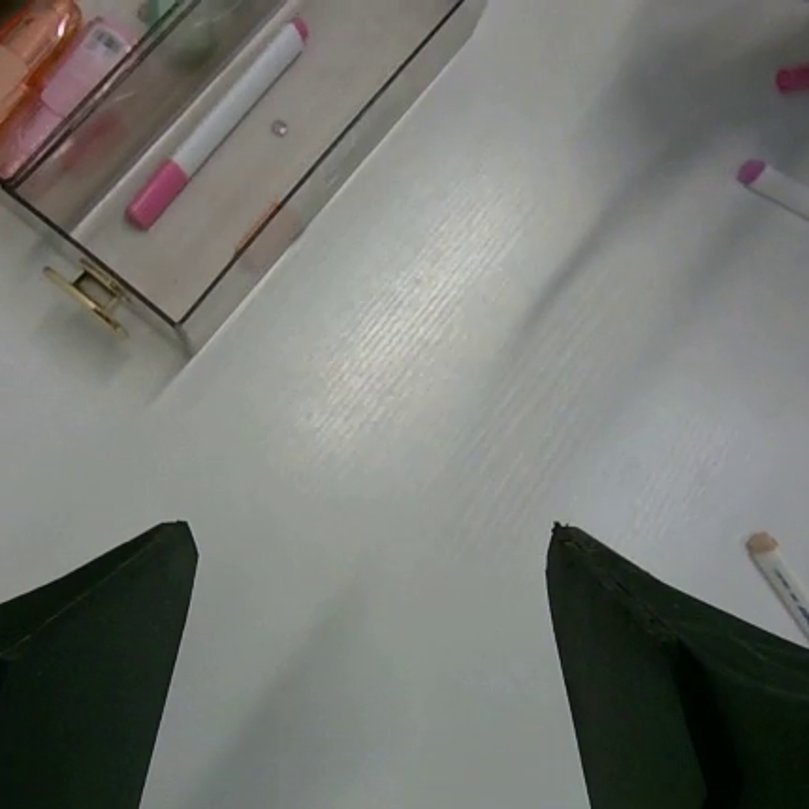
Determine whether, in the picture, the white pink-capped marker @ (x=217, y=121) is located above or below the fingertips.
Above.
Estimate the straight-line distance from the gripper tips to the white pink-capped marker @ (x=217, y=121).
10.4 in.
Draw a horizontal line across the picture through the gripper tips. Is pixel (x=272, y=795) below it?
Yes.
